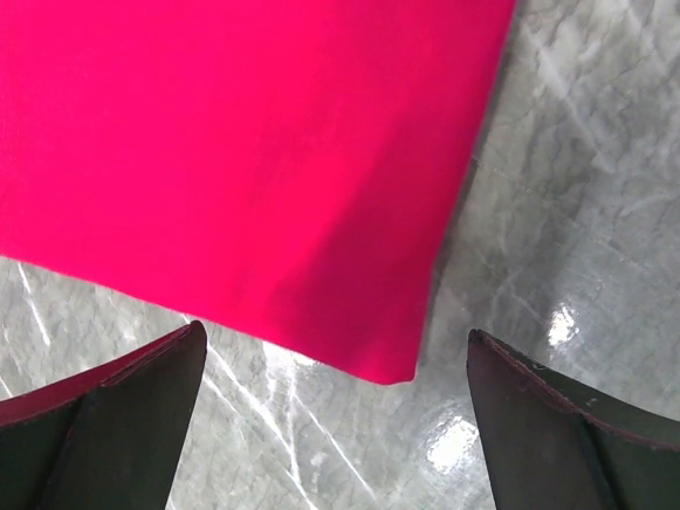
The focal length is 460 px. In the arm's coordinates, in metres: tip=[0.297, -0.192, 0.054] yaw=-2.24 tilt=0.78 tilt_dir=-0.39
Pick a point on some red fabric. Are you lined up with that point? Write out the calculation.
Red fabric: pixel (244, 164)
Going straight down, the gripper lands at: (365, 314)
Gap right in the image ≈ -0.051 m
Gap up in the image ≈ 0.061 m
Image right, in the arm's axes = (cos(yaw), sin(yaw)) = (cos(-2.24), sin(-2.24)) = (-0.620, -0.784)
Image up, in the arm's axes = (-sin(yaw), cos(yaw)) = (0.784, -0.620)
Move = gap right * image right + gap up * image up = -0.051 * (-0.620, -0.784) + 0.061 * (0.784, -0.620) = (0.079, 0.002) m
New position = tip + move = (0.297, -0.192) + (0.079, 0.002) = (0.376, -0.190) m
Distance to move = sqrt(0.079^2 + 0.002^2) = 0.079 m
Lined up (within 0.02 m)? 0.079 >= 0.02, so no
